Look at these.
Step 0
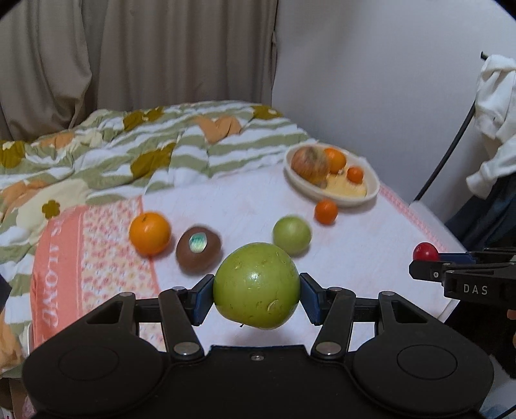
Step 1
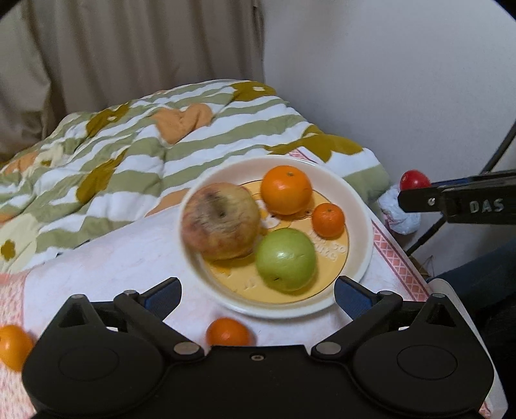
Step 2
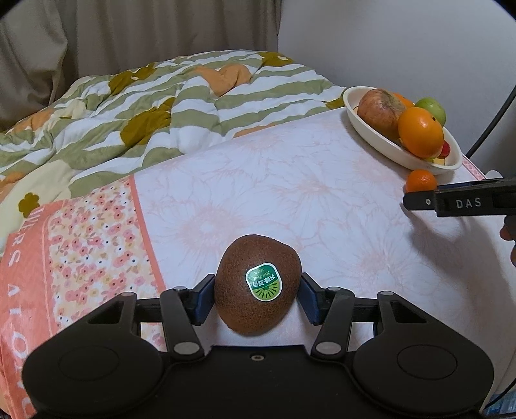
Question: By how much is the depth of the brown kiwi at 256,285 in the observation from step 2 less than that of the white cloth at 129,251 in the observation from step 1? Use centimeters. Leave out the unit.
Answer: 12.2

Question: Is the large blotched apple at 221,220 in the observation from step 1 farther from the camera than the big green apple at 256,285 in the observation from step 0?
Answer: yes

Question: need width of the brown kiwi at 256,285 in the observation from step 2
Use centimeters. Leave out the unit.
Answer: 4.7

